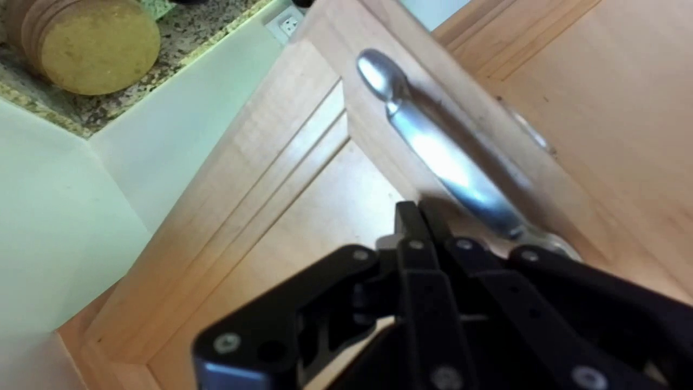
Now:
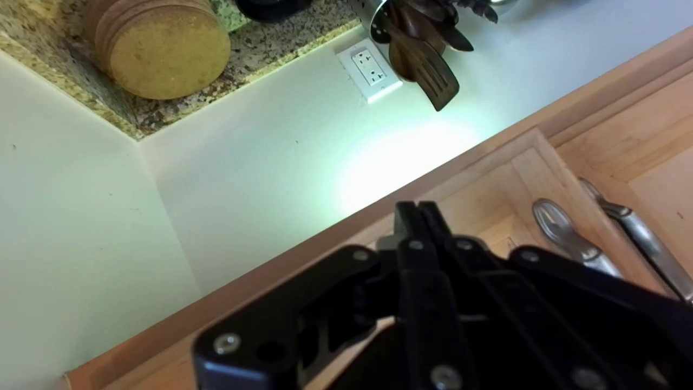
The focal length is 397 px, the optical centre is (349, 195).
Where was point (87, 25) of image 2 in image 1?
[12, 30]
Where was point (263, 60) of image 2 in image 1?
[195, 41]
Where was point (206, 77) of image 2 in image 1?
[141, 66]
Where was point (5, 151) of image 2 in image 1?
out of view
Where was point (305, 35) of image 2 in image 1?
[231, 11]
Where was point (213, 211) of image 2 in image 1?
[173, 192]
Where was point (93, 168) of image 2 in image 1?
[46, 165]
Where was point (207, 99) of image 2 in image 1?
[147, 88]
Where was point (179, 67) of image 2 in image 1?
[112, 59]
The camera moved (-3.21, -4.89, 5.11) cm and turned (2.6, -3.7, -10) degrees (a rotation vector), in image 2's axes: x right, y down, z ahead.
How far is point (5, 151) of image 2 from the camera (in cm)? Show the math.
Match in image 1: out of view, so can't triangulate
Estimated depth ~ 38.0 cm
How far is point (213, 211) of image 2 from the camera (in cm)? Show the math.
Match in image 1: (173, 192)
Lens distortion: small
Corrected for the turn = (173, 192) rotated by (-2.6, 3.7, 10) degrees = (204, 182)
Parallax in y = 182 - 211 = -29 px
Pixels from centre = 182 - 195 = -13 px
Depth = (focal length * move down - pixels from centre * move ahead) / parallax = (397 * (-4.89) - (-13) * 5.11) / (-29) = (-1941.33 - (-66.43)) / (-29) = -1874.9 / (-29) = 64.7 cm
